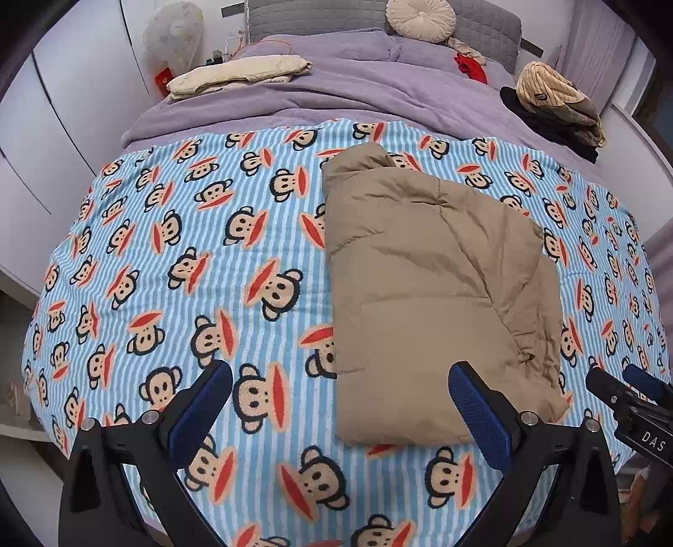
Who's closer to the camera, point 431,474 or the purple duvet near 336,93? Point 431,474.
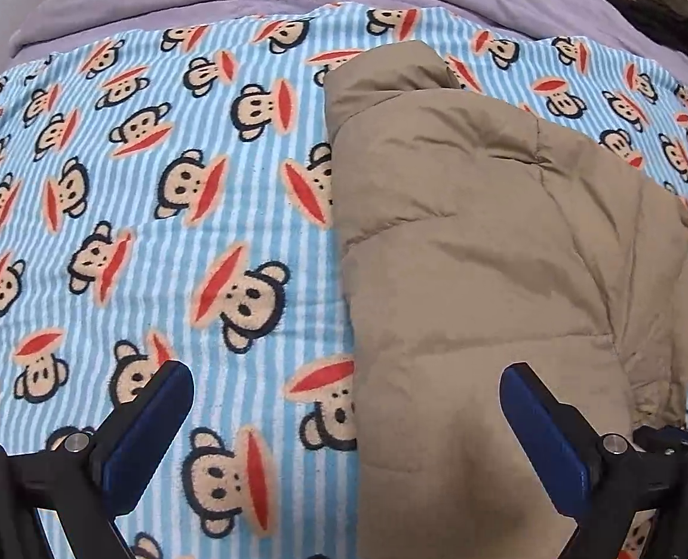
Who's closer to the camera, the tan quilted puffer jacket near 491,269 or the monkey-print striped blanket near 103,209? The tan quilted puffer jacket.
